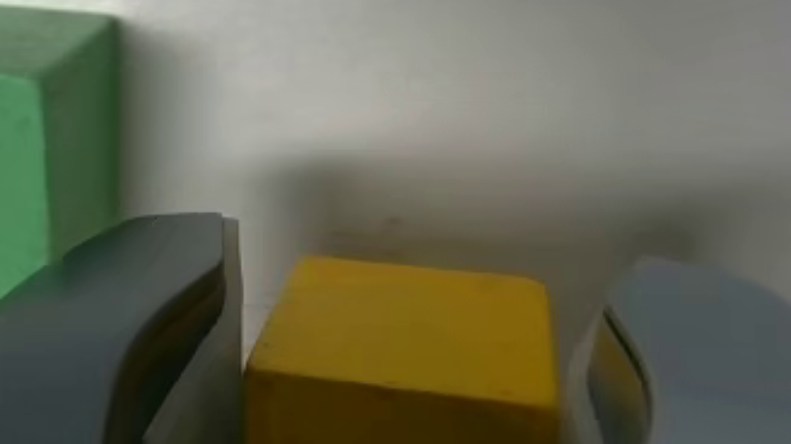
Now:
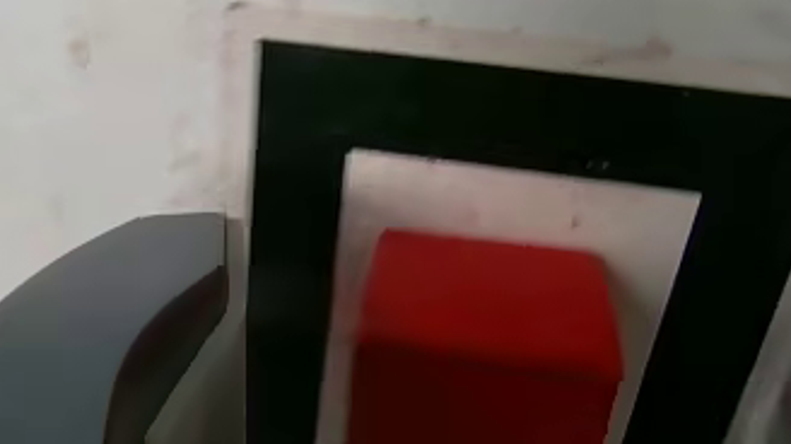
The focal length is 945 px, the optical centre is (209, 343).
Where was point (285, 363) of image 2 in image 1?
out of view
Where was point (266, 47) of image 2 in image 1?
out of view
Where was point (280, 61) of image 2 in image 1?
out of view
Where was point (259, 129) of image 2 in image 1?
out of view
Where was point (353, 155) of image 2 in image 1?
out of view
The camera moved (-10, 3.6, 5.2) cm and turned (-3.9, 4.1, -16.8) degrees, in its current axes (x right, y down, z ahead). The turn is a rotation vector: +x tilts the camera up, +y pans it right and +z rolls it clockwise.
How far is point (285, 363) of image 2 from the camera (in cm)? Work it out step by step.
Match in image 1: out of view, so can't triangulate
Estimated depth ≈ 19.8 cm
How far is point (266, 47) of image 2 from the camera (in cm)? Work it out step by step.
Match in image 1: out of view, so can't triangulate
Estimated depth ≈ 16.5 cm
